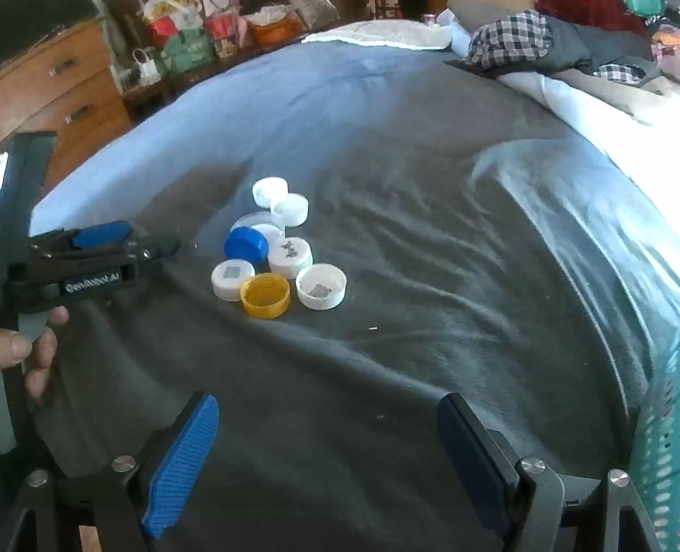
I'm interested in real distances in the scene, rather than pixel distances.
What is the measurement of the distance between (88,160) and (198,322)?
0.446m

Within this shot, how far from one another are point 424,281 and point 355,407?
0.098 meters

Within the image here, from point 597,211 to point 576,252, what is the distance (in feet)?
0.351

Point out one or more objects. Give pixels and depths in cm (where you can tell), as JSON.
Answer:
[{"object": "basket", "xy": [678, 452]}, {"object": "blanket", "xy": [412, 284], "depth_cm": 21.6}]

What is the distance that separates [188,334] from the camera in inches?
7.49

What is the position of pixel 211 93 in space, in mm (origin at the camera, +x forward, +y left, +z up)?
(508, 225, 335)

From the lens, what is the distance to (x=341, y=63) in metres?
0.586

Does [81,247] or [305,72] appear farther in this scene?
[305,72]

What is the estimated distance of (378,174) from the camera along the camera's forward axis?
0.308 meters

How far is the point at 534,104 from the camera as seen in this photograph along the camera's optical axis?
1.620 feet

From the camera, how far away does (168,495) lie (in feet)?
0.203

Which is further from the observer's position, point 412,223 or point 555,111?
point 555,111

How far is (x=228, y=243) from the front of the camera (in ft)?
0.715

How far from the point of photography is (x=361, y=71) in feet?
1.780

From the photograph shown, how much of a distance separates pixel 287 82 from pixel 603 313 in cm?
56.7

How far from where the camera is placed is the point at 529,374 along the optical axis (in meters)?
0.171

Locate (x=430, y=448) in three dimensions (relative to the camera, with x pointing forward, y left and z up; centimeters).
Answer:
(14.4, -4.5, -8.4)

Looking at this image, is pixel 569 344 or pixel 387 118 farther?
pixel 387 118
